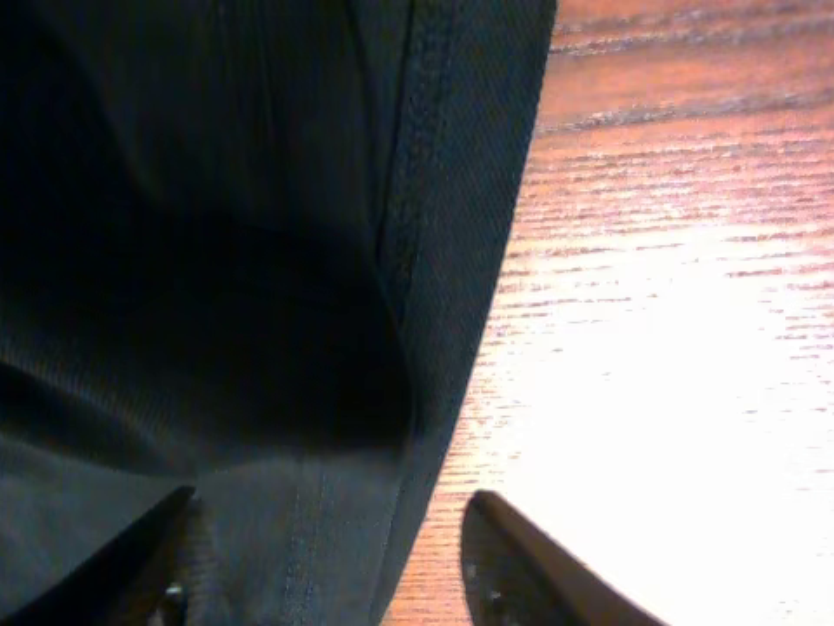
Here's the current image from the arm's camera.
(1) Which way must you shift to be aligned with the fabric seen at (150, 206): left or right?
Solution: left
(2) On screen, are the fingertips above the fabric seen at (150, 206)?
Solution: no
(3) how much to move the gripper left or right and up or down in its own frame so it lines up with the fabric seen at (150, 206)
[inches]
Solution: 1 inch to the left and 2 inches up
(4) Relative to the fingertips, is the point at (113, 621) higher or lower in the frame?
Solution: lower
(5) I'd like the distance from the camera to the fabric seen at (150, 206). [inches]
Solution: 4 inches
